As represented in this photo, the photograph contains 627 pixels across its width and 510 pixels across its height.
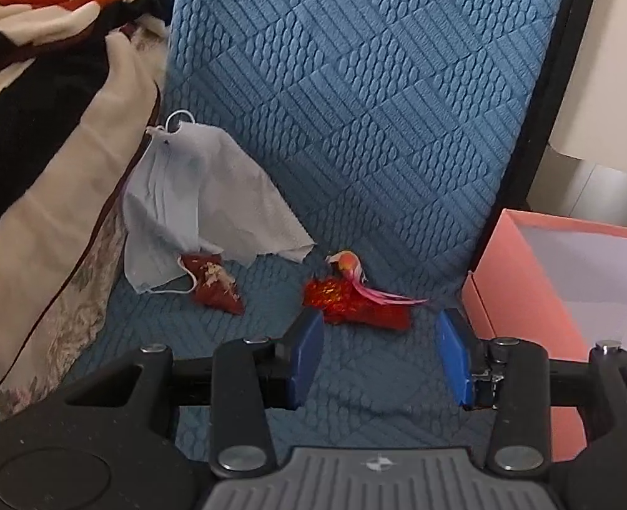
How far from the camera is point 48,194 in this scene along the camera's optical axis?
298mm

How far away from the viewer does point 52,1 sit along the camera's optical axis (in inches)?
16.33

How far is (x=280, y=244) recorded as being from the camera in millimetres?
505

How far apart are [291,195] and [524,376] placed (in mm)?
421

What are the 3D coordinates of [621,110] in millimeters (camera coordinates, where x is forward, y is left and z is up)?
(406, -325, 151)

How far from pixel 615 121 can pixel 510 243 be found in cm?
18.7

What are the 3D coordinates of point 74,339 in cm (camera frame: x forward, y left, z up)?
(35.8, 20.4, -7.4)

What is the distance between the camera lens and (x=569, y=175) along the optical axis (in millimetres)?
1130

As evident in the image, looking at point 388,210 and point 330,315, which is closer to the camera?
point 330,315

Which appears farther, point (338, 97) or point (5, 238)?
point (338, 97)

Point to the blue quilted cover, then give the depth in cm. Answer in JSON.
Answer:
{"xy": [383, 80], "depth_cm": 41.3}

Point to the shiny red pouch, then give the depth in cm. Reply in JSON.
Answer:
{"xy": [358, 302], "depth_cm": 45.9}

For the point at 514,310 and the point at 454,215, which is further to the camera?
the point at 454,215

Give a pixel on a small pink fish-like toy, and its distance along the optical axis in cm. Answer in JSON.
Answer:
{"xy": [348, 265], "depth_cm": 47.9}

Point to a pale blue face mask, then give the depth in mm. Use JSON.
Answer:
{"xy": [164, 218], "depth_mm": 437}

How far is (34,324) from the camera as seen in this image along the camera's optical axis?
0.935 feet

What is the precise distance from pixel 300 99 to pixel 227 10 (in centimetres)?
11.1

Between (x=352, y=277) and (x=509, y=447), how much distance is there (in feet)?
1.36

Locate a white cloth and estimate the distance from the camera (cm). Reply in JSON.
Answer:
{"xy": [258, 205], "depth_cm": 49.3}

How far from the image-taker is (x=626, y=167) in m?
0.44

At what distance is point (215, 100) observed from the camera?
0.44 meters

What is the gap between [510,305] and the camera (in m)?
0.41

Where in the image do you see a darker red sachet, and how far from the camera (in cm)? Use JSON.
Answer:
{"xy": [211, 284], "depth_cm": 42.5}
